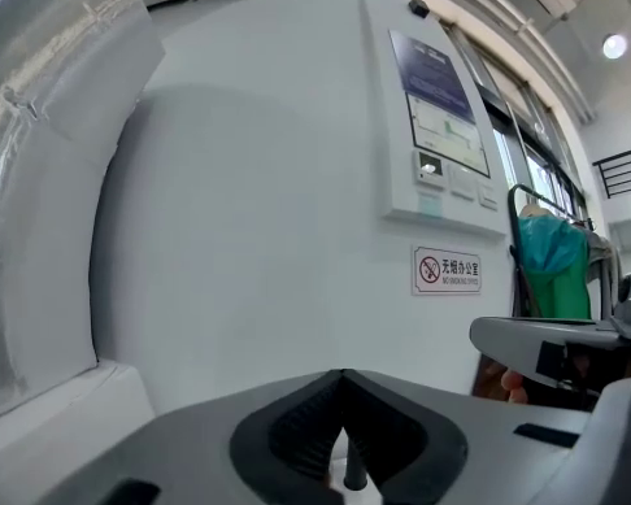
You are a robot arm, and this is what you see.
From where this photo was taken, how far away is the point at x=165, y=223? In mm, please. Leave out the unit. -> 339
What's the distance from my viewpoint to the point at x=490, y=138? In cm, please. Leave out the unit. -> 49.8
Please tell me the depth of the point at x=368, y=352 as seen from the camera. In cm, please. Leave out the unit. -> 36.1
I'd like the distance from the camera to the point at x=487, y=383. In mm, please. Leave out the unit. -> 347
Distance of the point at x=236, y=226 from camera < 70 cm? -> Yes.
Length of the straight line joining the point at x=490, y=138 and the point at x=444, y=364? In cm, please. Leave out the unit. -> 77.5
